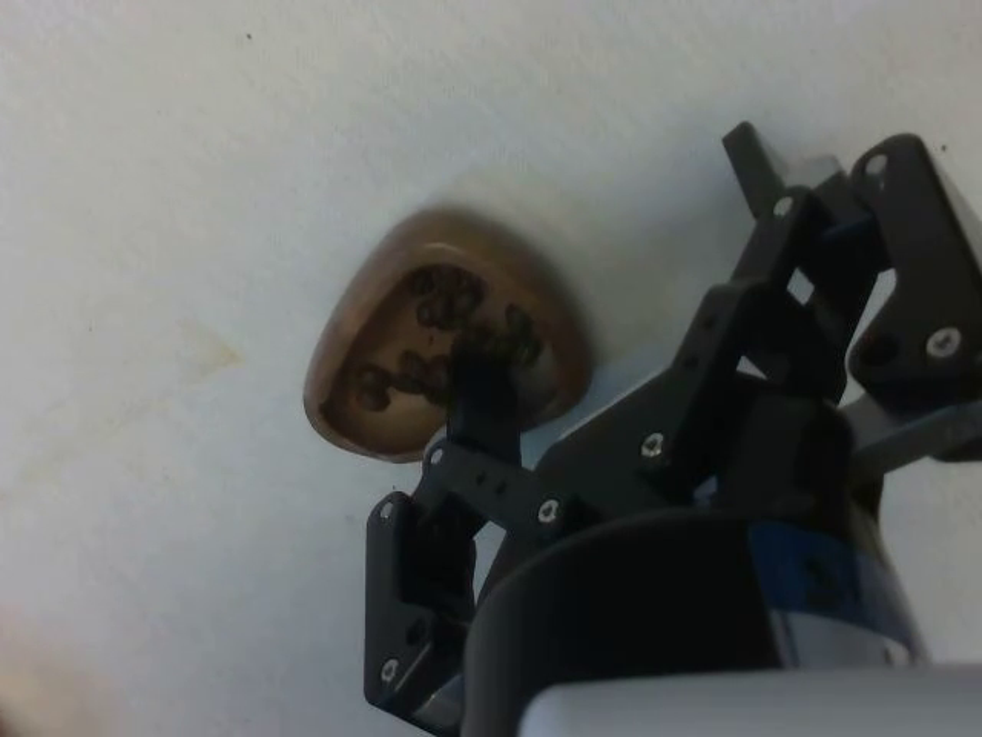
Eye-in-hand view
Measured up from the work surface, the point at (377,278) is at 2.5 centimetres.
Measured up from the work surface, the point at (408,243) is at 2.3 centimetres.
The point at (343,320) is 2.5 centimetres above the work surface.
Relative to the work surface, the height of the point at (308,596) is 0.0 centimetres.
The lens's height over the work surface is 25.2 centimetres.
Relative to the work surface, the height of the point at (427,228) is 1.9 centimetres.
